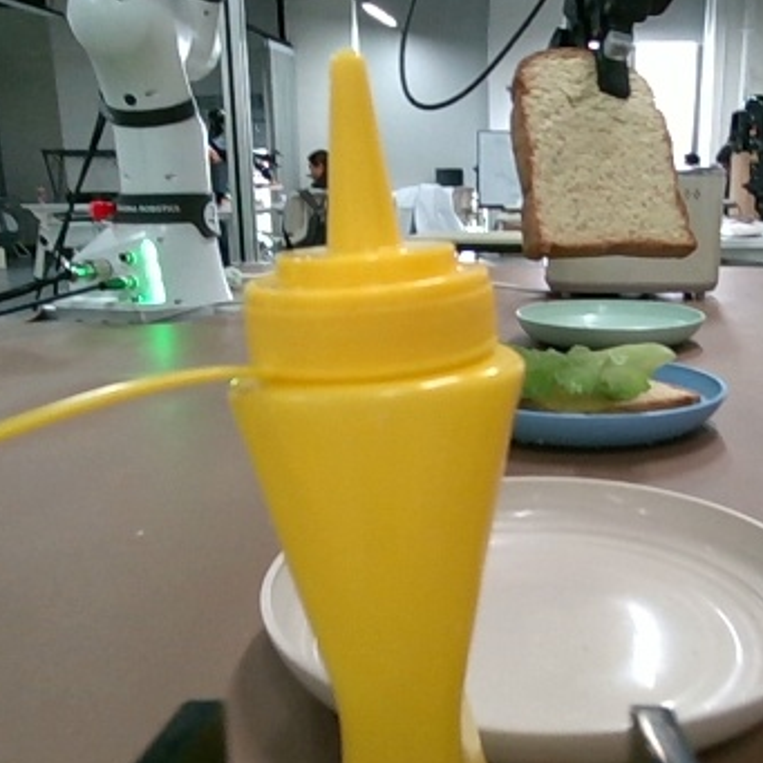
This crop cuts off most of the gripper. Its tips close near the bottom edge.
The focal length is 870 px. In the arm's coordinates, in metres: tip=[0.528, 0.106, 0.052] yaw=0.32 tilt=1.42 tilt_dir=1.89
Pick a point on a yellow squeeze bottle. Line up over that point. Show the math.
Yellow squeeze bottle: pixel (374, 406)
Where the gripper would land: below the picture
Error right in the picture ≈ -0.002 m
Error up in the picture ≈ -0.044 m (as if seen from straight overhead; perspective puts the point's pixel above the landing spot)
Picture right, in the arm's axes = (cos(yaw), sin(yaw)) = (cos(0.32), sin(0.32)) = (0.949, 0.315)
Picture up, in the arm's axes = (-sin(yaw), cos(yaw)) = (-0.315, 0.949)
Move = error right × picture right + error up × picture up = -0.002 × (0.949, 0.315) + (-0.044) × (-0.315, 0.949) = (0.012, -0.042) m
Goal = tip + move = (0.528, 0.106) + (0.012, -0.042) = (0.540, 0.064) m
Length of the move = √(0.012² + (-0.042)²) = 0.044 m
Lined up already (within 0.02 m)? 0.044 ≥ 0.02, so no
